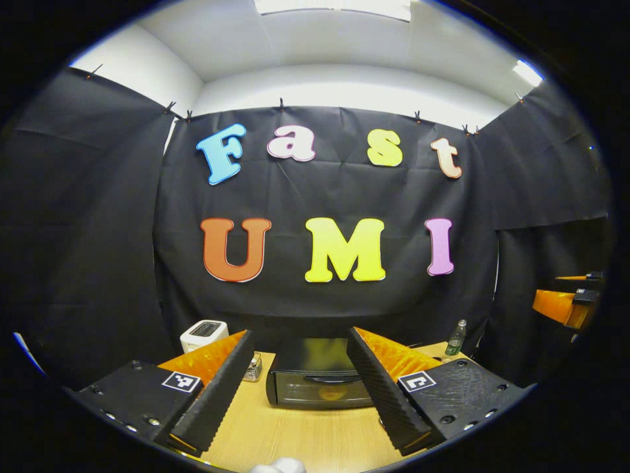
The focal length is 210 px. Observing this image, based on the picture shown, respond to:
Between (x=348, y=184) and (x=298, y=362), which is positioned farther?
(x=348, y=184)

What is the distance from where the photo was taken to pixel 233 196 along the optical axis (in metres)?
0.856

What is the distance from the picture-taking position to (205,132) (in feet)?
2.916

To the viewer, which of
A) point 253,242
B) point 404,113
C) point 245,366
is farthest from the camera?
point 404,113

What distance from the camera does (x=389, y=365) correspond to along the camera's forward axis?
85mm

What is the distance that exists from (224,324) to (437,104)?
1922 mm

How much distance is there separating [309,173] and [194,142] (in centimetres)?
65.1

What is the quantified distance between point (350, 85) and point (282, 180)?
3.497 ft

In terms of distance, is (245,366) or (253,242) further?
(253,242)

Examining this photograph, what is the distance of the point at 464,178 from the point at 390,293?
0.769 m

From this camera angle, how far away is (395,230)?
2.843ft

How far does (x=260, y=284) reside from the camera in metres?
0.777

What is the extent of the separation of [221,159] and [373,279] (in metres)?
0.924

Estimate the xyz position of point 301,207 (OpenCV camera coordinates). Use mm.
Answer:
(-56, -139, 870)

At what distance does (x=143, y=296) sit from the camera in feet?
2.000

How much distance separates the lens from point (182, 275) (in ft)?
2.428

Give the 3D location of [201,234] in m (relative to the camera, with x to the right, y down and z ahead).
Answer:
(-0.488, -0.009, 0.806)

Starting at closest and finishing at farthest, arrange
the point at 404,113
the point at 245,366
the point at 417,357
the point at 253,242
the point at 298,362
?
1. the point at 417,357
2. the point at 245,366
3. the point at 298,362
4. the point at 253,242
5. the point at 404,113

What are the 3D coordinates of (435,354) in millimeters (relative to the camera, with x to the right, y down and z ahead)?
(483, 519, 598)

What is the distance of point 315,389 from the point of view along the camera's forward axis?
0.363m

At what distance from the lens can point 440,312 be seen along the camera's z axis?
796 millimetres

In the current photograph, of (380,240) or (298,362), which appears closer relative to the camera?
(298,362)

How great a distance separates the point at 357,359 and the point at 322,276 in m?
0.693
